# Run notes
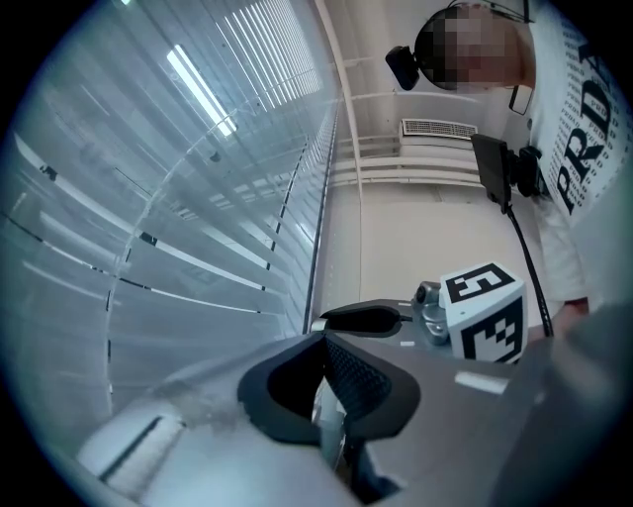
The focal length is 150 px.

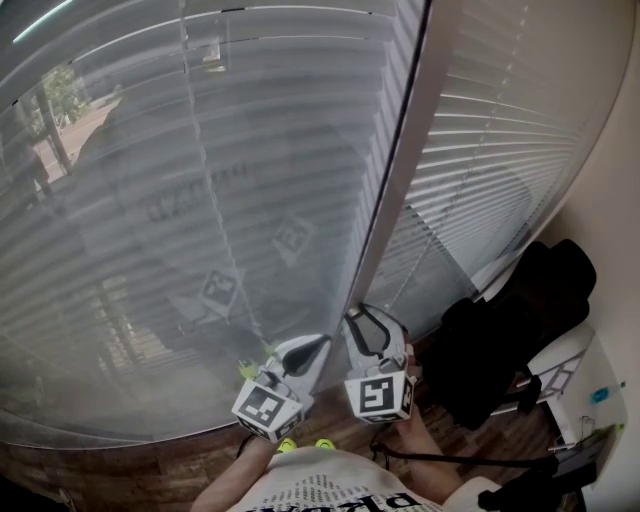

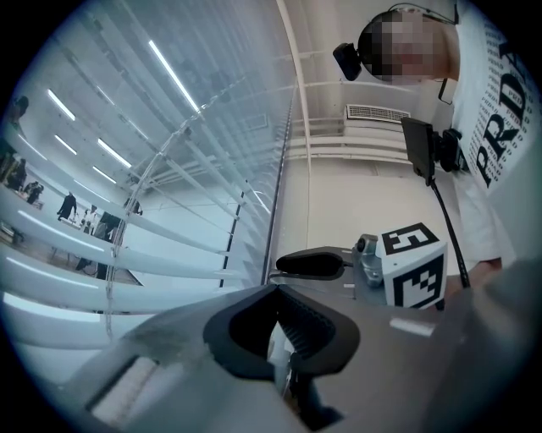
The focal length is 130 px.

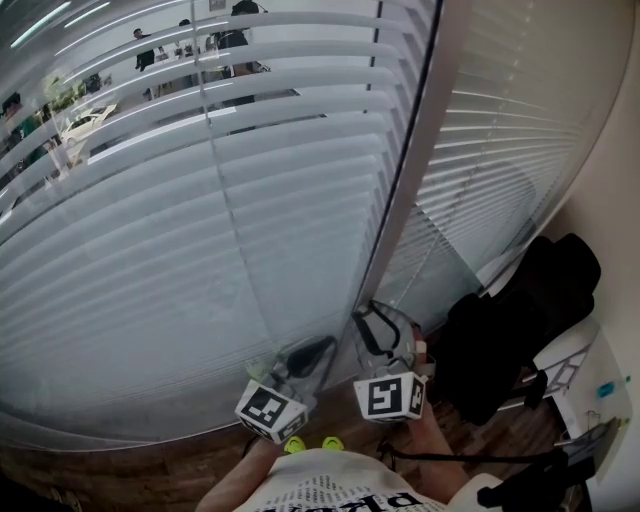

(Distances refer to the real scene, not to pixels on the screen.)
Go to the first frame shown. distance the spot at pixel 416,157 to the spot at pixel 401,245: 0.99 meters
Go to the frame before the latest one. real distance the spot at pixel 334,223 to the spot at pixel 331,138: 1.07 meters
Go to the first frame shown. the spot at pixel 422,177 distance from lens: 1.43 meters
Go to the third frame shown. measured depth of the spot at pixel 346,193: 1.64 meters
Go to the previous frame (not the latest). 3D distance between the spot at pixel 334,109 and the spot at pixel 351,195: 1.36 meters
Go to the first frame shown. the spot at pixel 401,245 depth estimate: 1.53 meters
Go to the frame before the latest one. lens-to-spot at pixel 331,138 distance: 1.34 meters
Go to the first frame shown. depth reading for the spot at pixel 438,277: 1.32 meters
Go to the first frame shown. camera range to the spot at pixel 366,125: 1.56 meters
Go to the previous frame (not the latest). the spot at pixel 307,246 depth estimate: 1.45 meters
